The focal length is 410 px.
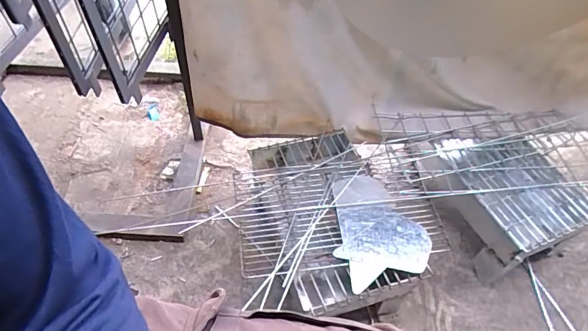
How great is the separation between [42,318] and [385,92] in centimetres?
78.4

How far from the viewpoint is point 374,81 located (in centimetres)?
88.8

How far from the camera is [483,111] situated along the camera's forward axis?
964 mm

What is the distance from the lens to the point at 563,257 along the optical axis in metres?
0.94

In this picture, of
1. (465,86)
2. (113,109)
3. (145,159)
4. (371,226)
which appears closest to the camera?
(371,226)

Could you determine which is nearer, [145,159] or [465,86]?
[465,86]

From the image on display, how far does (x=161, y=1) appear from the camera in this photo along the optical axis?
75.5 centimetres

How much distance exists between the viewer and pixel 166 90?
47.86 inches

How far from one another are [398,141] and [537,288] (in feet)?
1.43

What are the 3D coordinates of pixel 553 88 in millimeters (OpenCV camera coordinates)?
(656, -194, 1039)

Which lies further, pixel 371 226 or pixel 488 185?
pixel 488 185

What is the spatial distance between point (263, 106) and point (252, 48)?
0.14 meters

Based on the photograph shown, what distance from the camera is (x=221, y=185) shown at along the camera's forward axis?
1022 mm

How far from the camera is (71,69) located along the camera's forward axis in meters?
0.66

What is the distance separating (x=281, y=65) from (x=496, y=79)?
59.0cm

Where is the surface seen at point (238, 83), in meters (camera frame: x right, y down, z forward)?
(-0.112, -0.166, 0.835)

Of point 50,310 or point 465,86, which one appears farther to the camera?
point 465,86

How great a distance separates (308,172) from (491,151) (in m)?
0.41

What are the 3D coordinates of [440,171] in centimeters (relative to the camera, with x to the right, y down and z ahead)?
(30.8, 1.3, 86.3)

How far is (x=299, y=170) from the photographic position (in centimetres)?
83.1

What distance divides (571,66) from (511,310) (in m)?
0.60

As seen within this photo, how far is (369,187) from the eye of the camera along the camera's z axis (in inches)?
32.21

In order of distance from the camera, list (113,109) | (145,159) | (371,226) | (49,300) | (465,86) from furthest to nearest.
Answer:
(113,109) > (145,159) > (465,86) > (371,226) > (49,300)
